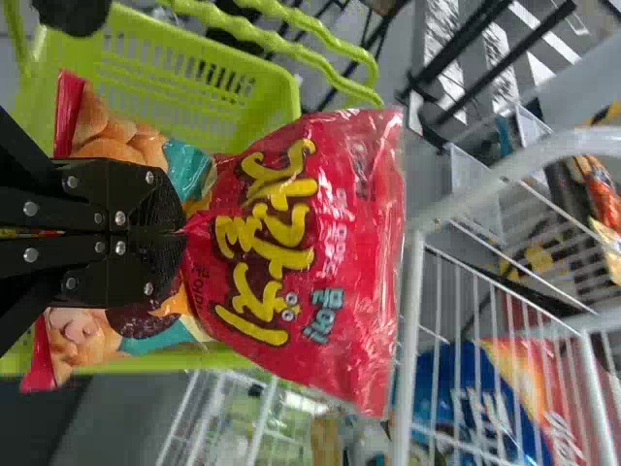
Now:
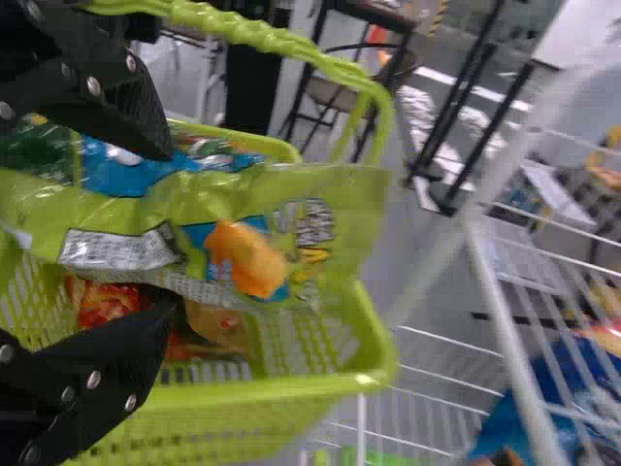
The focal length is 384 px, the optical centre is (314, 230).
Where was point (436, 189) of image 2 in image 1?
[427, 111]
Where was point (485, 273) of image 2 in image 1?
[411, 290]
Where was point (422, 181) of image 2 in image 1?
[417, 98]
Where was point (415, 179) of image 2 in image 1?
[411, 94]
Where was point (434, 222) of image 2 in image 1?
[414, 146]
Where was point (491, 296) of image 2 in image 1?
[406, 316]
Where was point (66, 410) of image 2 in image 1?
on the gripper
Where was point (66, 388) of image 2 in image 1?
on the gripper
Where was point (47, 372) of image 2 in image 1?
on the gripper
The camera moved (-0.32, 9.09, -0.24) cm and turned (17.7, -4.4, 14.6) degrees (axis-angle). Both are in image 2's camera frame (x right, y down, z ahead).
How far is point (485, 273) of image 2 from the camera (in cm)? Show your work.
Match in image 1: (411, 290)
Lens distortion: small
Without the rotation = (411, 290) rotated by (-17.7, 4.4, -14.6) degrees = (484, 389)
Disparity in y = 389 - 273 = 116 px
Pixels from centre = 389 - 230 = 159 px
Depth = (focal length * move down - pixels from centre * move ahead) / disparity = (384 * 9.09 - 159 * (-0.24)) / 116 = (3490.56 - (-38.16)) / 116 = 3528.72 / 116 = 30.4 cm
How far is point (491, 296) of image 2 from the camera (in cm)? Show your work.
Match in image 1: (406, 316)
Lens distortion: small
Without the rotation = (406, 316) rotated by (-17.7, 4.4, -14.6) degrees = (489, 421)
Disparity in y = 421 - 296 = 125 px
Pixels from centre = 421 - 230 = 191 px
Depth = (focal length * move down - pixels from centre * move ahead) / disparity = (384 * 9.09 - 191 * (-0.24)) / 125 = (3490.56 - (-45.84)) / 125 = 3536.4 / 125 = 28.3 cm
